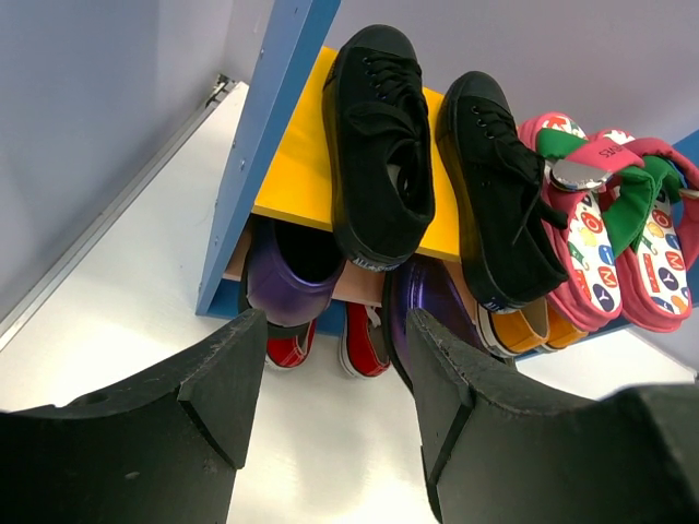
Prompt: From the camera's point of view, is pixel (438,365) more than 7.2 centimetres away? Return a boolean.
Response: True

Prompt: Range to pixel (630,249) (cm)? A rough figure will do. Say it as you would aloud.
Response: Forty-three centimetres

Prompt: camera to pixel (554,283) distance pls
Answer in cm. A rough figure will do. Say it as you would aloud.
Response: Thirty-one centimetres

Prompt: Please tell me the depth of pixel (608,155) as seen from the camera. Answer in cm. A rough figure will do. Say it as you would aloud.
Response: Thirty-nine centimetres

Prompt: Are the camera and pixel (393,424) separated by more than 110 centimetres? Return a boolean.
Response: False

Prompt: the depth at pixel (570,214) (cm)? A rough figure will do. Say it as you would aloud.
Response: Thirty-seven centimetres

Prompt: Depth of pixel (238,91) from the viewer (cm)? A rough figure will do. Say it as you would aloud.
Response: Seventy-one centimetres

